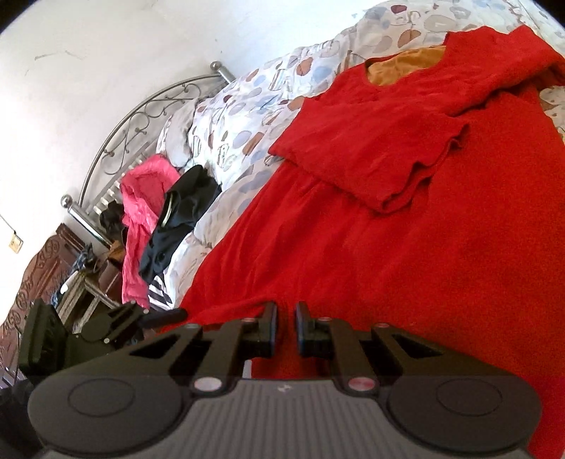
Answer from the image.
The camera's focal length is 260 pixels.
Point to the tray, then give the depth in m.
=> I can't spot any tray.
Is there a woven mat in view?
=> no
So how far away from us is the spot at pixel (305, 210) in this picture (m)?
=> 0.233 m
Does the metal headboard appear deeper in the image than the spot at pixel (323, 210)?
=> yes
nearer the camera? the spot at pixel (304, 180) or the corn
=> I don't see any corn in this image.
